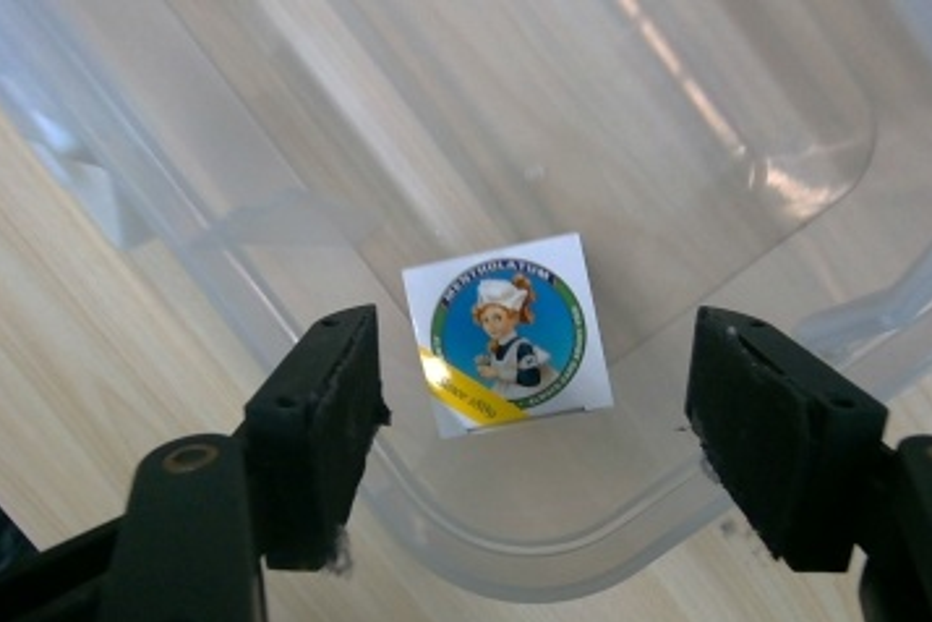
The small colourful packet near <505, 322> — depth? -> 140 millimetres
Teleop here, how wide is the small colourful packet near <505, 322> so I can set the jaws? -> 44 millimetres
